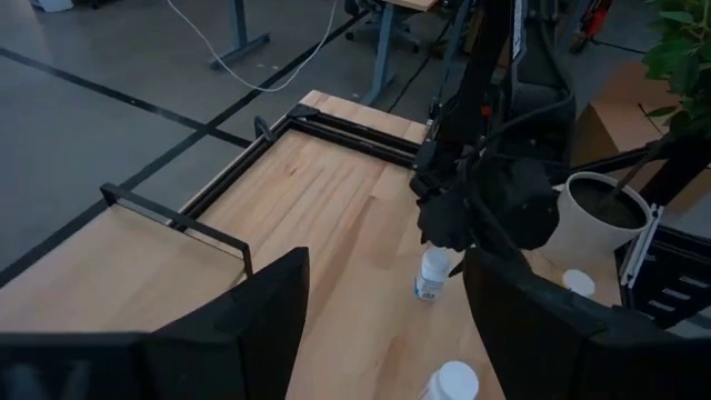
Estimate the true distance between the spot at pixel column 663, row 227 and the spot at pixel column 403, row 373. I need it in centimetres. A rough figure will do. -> 64cm.
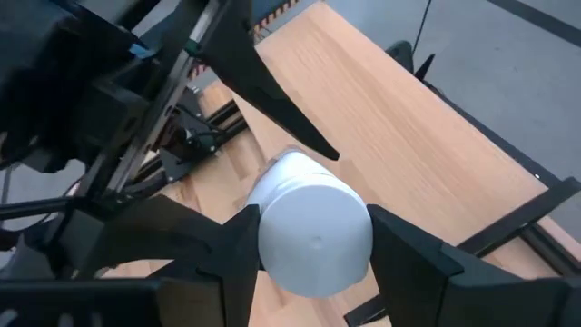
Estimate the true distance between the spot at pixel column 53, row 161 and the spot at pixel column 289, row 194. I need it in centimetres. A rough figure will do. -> 10cm.
